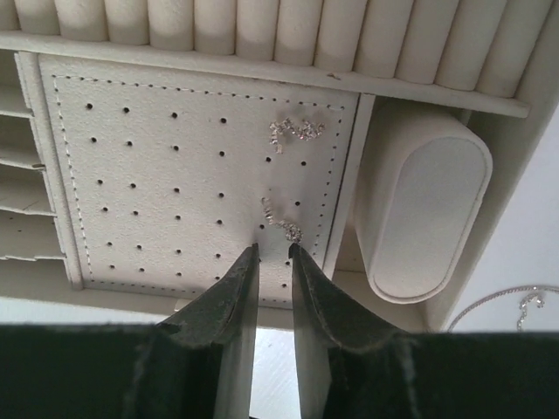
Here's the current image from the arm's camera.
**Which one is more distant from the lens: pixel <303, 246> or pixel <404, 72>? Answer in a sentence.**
Pixel <303, 246> is further away.

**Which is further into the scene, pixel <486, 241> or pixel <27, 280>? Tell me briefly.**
Pixel <27, 280>.

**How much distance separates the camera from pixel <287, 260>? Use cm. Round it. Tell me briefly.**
Close to 15 centimeters.

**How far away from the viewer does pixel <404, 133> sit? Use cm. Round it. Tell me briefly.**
Around 12 centimeters.

